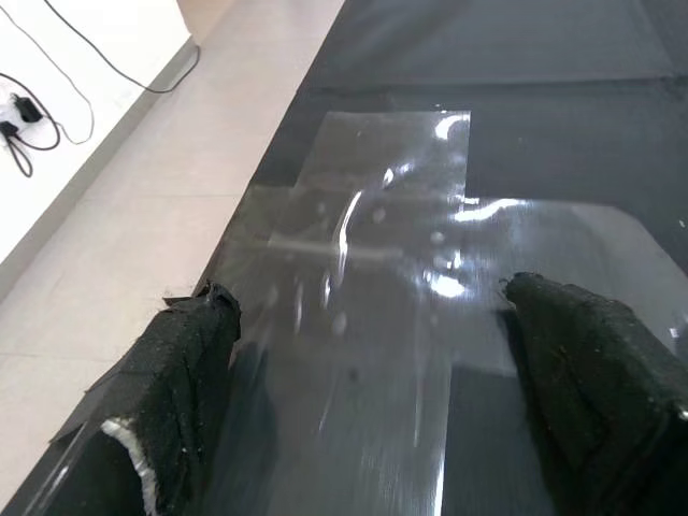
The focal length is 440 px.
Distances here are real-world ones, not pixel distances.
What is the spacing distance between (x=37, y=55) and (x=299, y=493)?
4.262 feet

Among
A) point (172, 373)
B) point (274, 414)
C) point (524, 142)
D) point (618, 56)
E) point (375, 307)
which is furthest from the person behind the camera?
point (618, 56)

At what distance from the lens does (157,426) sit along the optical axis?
0.062 meters

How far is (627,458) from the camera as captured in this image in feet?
0.204

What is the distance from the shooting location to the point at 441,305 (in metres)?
0.137

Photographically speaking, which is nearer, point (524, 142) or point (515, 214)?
point (515, 214)

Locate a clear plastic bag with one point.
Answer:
[366,246]

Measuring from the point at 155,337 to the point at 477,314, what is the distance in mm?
93

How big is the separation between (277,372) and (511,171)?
120mm

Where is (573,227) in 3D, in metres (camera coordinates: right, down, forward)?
(0.079, -0.010, 0.152)

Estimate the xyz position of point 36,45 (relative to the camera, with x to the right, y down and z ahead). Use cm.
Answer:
(-73.9, -50.1, 103.3)

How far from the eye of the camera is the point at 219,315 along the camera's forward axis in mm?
90

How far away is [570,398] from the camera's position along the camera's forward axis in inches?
3.01

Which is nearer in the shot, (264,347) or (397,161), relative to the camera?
(264,347)

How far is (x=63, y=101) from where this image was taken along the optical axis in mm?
1113

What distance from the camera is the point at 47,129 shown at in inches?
42.14

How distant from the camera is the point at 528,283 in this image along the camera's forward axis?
102 millimetres

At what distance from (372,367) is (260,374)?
0.107ft
